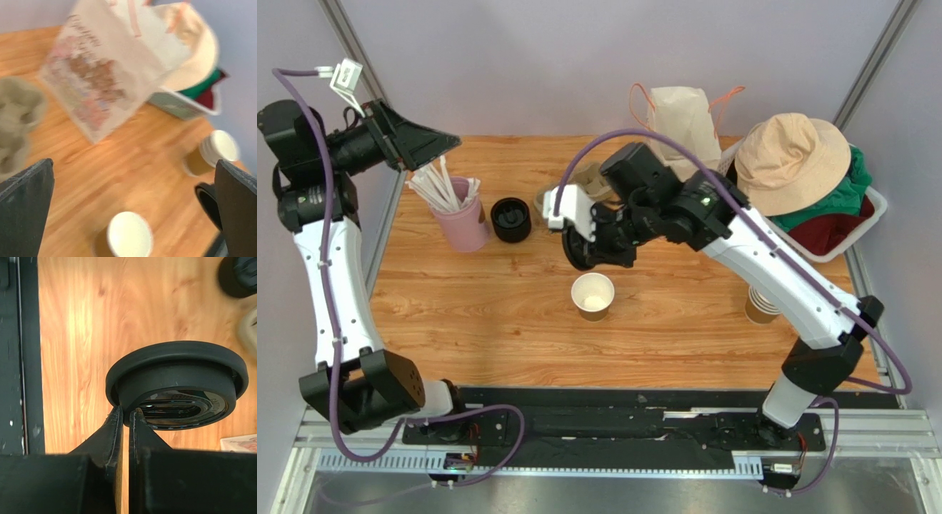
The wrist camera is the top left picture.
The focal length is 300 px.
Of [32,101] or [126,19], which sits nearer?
[126,19]

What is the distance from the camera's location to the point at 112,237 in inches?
19.83

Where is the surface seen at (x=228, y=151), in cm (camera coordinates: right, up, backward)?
(24.5, -5.8, -73.4)

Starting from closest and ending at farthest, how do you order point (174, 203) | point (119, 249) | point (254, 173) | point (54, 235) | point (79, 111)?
point (119, 249) < point (54, 235) < point (79, 111) < point (174, 203) < point (254, 173)

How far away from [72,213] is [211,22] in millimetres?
732

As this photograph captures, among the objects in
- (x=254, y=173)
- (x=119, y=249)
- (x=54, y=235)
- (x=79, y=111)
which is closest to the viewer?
(x=119, y=249)

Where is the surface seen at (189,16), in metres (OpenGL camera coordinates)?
(0.156, 0.288, -0.775)

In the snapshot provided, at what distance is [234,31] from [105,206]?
66.9cm

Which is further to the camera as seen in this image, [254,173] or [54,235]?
[254,173]

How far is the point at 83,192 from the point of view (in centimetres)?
62.2

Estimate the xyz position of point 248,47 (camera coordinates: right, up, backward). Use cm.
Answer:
(36.8, 24.8, -92.2)

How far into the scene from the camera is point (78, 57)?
613 mm

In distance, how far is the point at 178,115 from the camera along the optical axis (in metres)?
0.922

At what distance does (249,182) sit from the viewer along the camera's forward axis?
10.8 cm

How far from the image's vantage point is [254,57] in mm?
922

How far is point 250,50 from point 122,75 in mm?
540

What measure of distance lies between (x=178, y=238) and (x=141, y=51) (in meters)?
0.434

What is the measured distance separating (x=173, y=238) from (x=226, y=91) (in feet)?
1.782

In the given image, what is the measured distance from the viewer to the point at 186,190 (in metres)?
0.788

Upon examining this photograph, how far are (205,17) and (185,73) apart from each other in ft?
0.947

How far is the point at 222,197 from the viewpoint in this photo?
0.133m

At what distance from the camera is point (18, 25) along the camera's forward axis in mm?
742

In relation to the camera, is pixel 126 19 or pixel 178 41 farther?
pixel 178 41
